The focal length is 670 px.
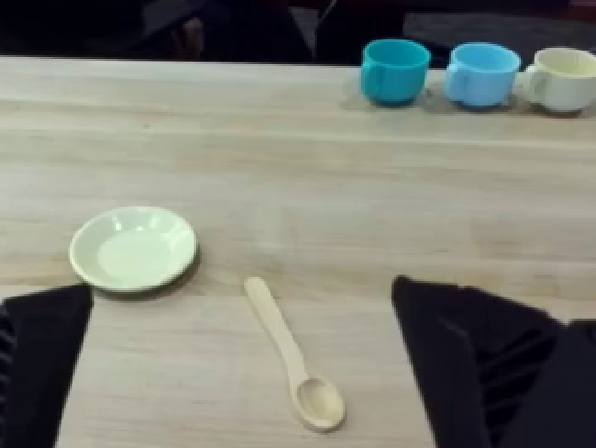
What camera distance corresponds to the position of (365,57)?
22.81 inches

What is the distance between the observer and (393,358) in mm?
371

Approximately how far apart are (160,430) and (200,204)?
0.604 ft

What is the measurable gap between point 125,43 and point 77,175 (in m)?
0.738

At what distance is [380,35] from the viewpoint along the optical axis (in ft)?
4.299

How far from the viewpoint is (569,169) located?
530 mm

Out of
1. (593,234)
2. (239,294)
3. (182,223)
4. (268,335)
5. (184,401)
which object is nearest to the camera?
(184,401)

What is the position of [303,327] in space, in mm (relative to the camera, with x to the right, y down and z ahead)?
(3, 59, 383)

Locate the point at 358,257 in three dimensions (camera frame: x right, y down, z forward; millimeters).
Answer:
(38, 22, 434)

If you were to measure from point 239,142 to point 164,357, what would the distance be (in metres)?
0.226

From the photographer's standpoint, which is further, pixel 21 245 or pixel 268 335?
pixel 21 245

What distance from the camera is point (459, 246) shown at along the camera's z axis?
449mm

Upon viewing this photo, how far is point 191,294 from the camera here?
0.398m

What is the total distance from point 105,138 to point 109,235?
13.1 cm

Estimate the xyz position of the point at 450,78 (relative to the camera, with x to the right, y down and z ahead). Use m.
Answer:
(0.127, -0.124, 0.586)

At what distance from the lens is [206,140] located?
534 millimetres

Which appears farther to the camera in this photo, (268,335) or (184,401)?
(268,335)

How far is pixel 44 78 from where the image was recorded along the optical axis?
1.988ft

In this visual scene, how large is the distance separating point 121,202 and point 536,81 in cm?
35.5

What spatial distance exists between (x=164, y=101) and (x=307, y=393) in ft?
1.084

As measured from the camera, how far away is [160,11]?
1247 mm

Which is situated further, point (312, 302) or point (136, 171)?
point (136, 171)

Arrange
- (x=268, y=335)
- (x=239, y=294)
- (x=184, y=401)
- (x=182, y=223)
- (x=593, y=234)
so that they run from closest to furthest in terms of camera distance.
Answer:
(x=184, y=401), (x=268, y=335), (x=239, y=294), (x=182, y=223), (x=593, y=234)
